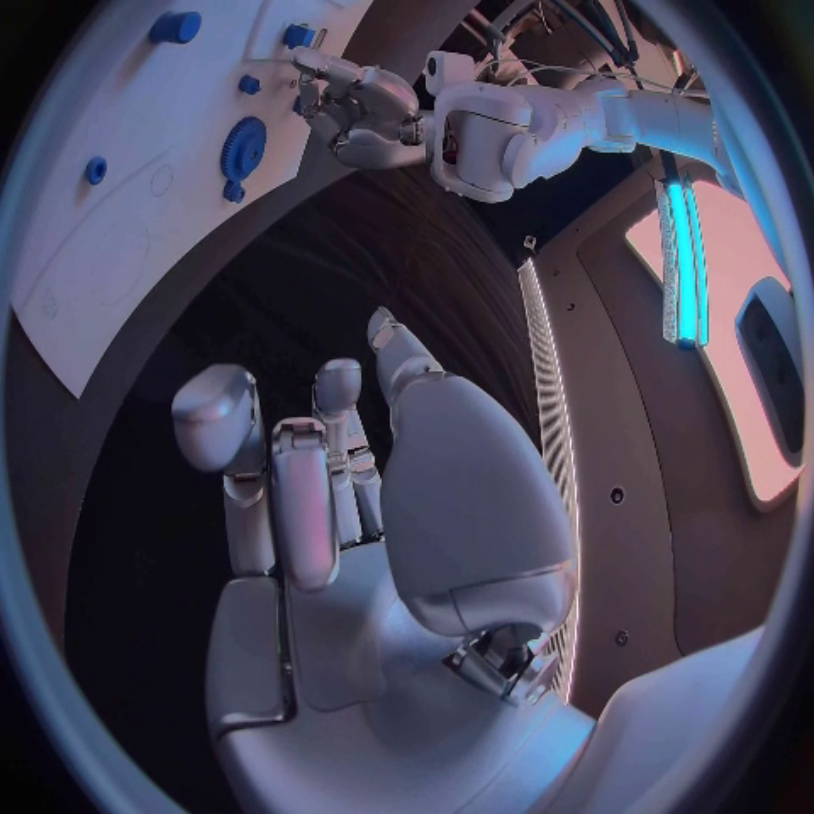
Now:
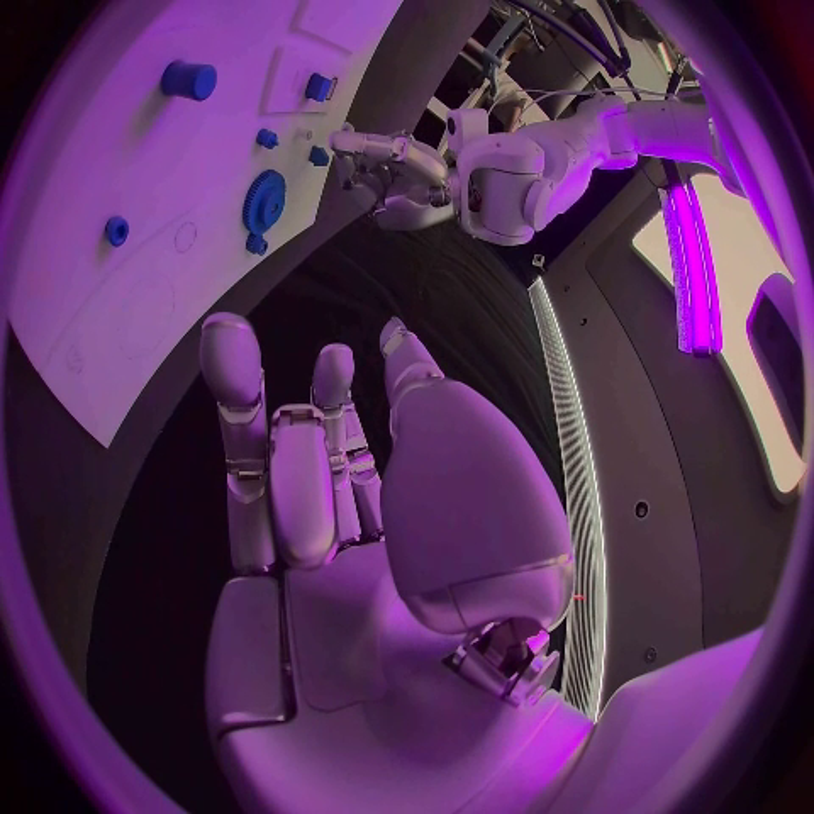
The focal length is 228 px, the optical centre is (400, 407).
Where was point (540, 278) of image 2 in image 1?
[530, 260]
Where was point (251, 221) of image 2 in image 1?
[229, 167]
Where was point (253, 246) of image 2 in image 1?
[230, 194]
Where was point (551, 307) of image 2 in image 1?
[540, 289]
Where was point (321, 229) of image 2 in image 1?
[304, 184]
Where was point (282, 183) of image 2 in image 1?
[263, 131]
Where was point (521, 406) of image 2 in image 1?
[503, 382]
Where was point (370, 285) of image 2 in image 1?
[355, 249]
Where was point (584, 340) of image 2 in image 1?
[570, 324]
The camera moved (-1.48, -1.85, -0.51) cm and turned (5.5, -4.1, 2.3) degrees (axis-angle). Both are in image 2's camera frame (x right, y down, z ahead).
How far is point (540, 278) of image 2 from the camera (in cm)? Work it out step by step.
Same point in image 1: (530, 260)
Lens distortion: too large to triangulate
Depth: about 244.7 cm
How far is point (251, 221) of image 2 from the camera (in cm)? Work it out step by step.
Same point in image 1: (229, 167)
Lens distortion: too large to triangulate
Depth: about 18.1 cm
